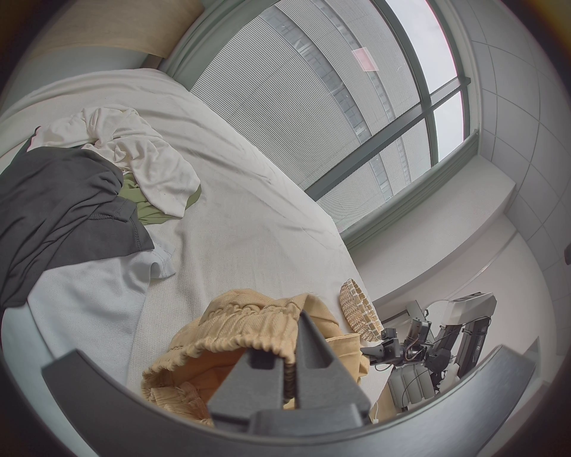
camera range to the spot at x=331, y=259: 79 cm
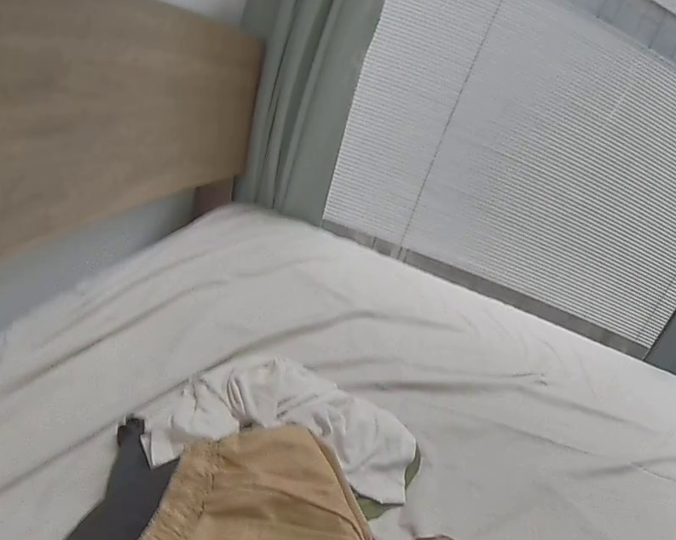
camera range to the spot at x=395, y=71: 133 cm
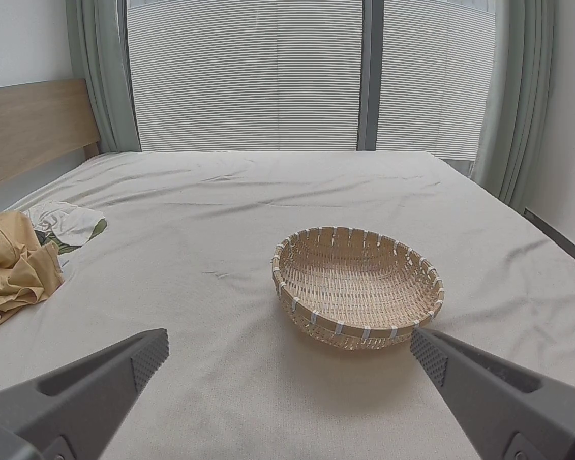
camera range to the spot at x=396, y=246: 49 cm
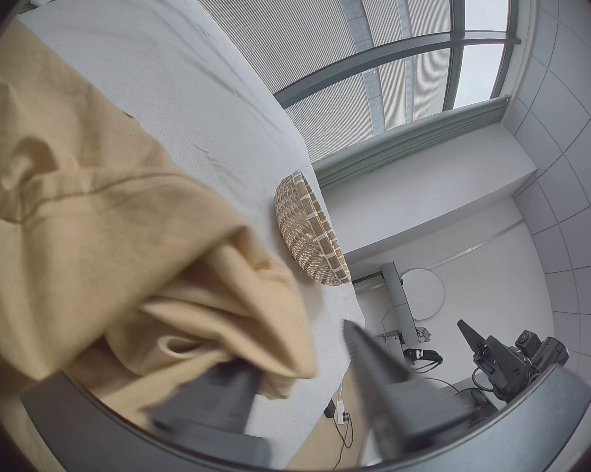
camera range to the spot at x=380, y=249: 199 cm
